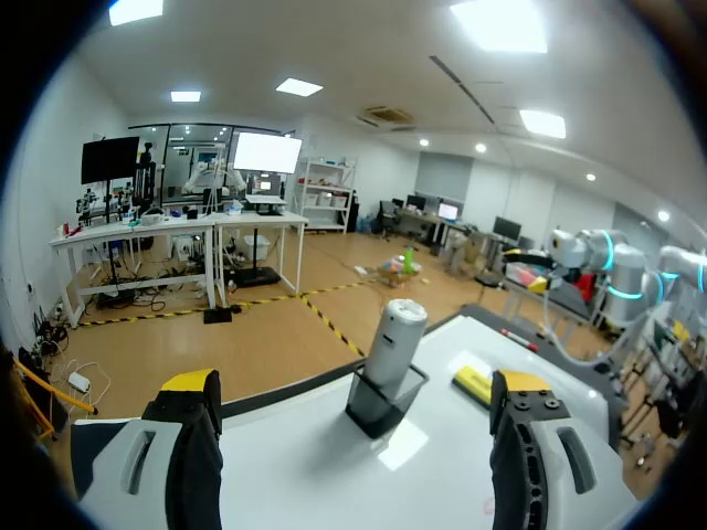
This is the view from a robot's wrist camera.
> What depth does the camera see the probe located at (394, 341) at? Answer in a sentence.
The camera sees the probe located at (394, 341) at a depth of 0.23 meters.
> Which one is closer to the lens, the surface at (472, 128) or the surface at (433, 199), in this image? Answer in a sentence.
Depth-wise, of the surface at (472, 128) and the surface at (433, 199), the nearer is the surface at (472, 128).
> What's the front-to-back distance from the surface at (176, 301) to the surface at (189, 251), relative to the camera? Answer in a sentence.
How much farther the surface at (189, 251) is than the surface at (176, 301) from the camera: 0.74 meters.
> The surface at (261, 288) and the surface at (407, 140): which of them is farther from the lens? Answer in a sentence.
Between the surface at (261, 288) and the surface at (407, 140), the more distant from the lens is the surface at (407, 140).
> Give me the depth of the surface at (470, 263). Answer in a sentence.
From the look of it, the surface at (470, 263) is 3.54 meters from the camera.
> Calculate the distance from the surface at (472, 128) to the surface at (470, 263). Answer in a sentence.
The actual distance between the surface at (472, 128) and the surface at (470, 263) is close to 2.38 meters.
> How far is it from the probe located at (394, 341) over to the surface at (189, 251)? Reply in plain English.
Straight-line distance, the probe located at (394, 341) to the surface at (189, 251): 3.02 meters.
